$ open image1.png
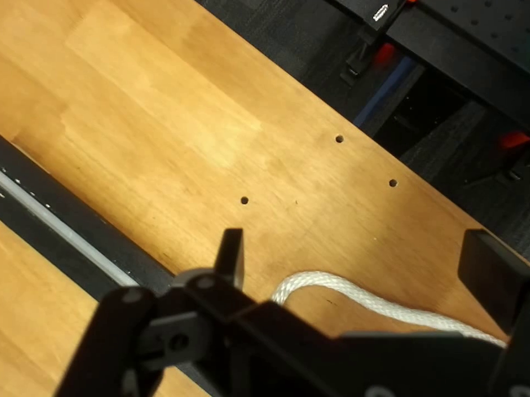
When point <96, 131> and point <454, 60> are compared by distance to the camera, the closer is point <454, 60>.
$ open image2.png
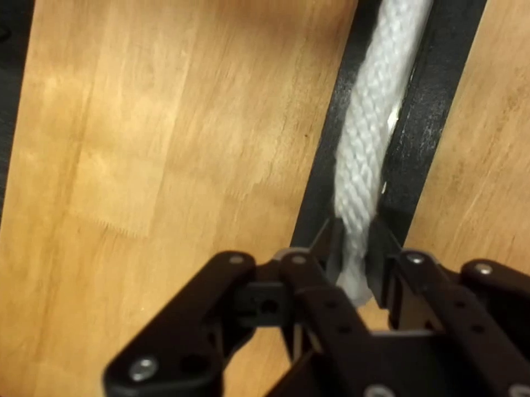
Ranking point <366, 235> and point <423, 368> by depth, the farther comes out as point <366, 235>.
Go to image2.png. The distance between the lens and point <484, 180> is 0.281 meters.
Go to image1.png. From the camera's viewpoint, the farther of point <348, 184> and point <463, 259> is point <348, 184>.
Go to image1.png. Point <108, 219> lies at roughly 0.490 meters from the camera.
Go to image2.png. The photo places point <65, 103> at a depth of 0.350 meters.
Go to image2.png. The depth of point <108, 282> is 0.367 meters.
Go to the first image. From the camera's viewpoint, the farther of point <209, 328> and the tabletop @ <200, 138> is the tabletop @ <200, 138>.
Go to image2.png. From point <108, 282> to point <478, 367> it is 0.347 meters.
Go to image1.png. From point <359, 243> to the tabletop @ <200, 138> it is 0.226 meters.
